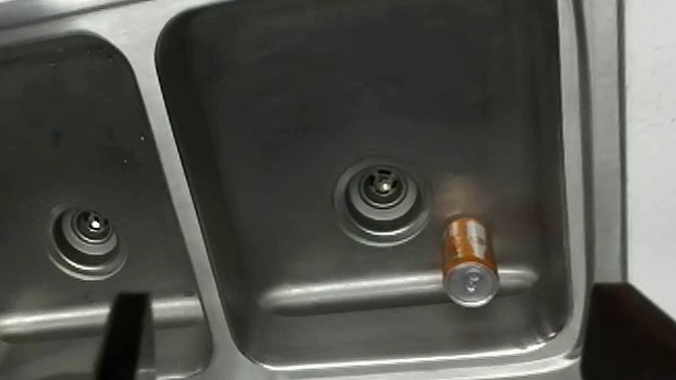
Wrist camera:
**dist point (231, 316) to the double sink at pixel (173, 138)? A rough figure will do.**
Approximately 0.23 m.

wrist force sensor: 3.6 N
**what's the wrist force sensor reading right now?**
the wrist force sensor reads 3.6 N.

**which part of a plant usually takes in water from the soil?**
the roots

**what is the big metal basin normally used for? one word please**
washing

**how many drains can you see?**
two drains

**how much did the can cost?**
i can't tell the price of the can from a photo.

